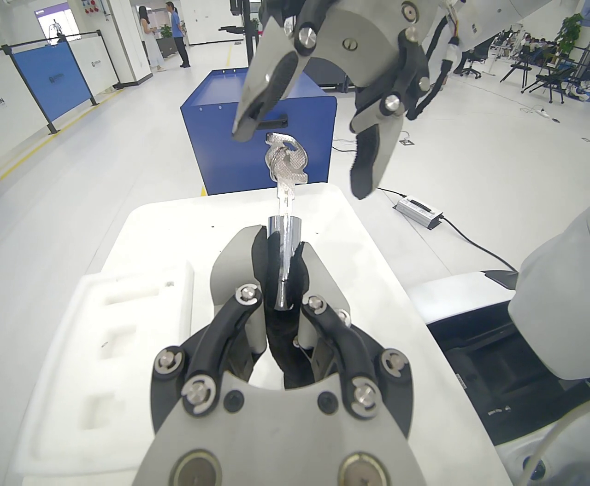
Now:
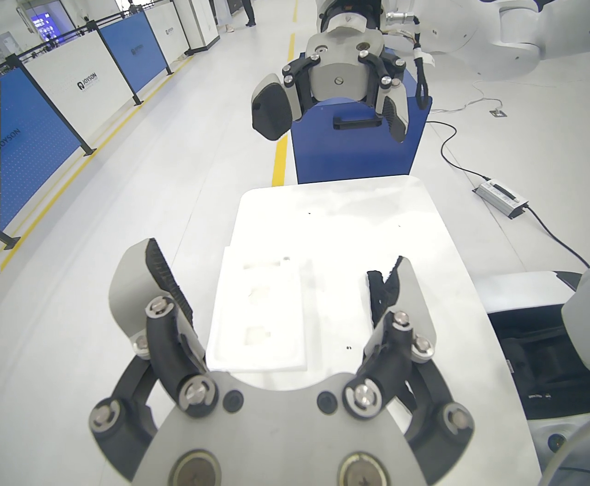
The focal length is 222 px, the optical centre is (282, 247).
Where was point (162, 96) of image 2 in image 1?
[82, 126]
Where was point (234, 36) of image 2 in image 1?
[168, 75]
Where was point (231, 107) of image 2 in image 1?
[158, 136]
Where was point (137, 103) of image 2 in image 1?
[52, 132]
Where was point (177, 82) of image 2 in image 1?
[101, 112]
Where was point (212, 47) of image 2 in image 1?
[143, 83]
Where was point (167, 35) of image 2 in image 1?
[93, 67]
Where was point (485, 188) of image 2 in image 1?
[403, 203]
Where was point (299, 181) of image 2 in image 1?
[207, 194]
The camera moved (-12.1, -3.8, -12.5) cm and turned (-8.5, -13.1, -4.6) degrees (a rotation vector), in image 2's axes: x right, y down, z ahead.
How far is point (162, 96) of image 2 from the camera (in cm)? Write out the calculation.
Same point in image 1: (82, 126)
Lens distortion: too large to triangulate
Depth ≈ 351.9 cm
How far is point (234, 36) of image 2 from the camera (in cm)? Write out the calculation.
Same point in image 1: (168, 75)
Lens distortion: too large to triangulate
Depth ≈ 537.3 cm
